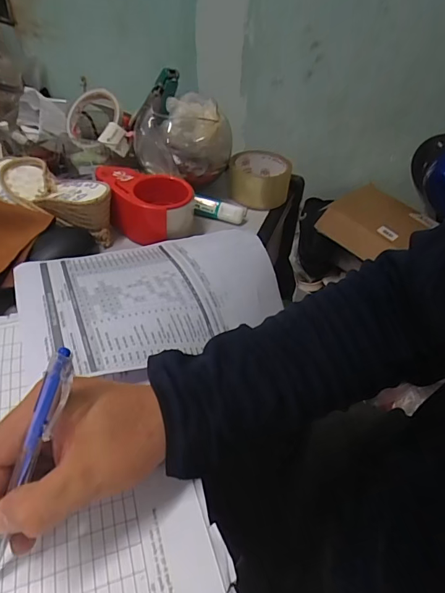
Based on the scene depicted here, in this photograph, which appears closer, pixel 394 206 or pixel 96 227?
pixel 96 227

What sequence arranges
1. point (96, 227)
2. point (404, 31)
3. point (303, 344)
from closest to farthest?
point (303, 344) < point (96, 227) < point (404, 31)

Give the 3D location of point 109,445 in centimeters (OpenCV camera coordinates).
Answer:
(-6.2, 8.1, 21.9)

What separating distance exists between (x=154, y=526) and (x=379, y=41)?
1192 mm

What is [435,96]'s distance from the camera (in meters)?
1.094

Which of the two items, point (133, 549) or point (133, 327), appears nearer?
point (133, 549)

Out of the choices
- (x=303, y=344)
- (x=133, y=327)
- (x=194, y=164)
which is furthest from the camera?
(x=194, y=164)

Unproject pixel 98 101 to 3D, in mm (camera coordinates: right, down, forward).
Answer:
(-186, -293, 600)

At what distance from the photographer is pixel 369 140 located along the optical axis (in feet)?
3.803

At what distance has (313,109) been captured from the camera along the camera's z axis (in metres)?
1.198

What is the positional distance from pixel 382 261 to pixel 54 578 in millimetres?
321

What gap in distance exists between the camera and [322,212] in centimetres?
110.7

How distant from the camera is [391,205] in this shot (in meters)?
1.125

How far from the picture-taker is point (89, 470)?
210 millimetres

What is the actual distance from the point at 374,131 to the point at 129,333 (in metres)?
1.080

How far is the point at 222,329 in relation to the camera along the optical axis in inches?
15.10

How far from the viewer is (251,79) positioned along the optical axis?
120.3cm

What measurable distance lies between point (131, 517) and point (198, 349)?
144mm

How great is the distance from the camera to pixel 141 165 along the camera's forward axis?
58.9 centimetres

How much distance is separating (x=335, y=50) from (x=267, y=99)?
0.732 ft

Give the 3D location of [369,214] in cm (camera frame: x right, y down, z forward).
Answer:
(40.9, -23.0, 111.2)

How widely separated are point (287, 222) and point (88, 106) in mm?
363
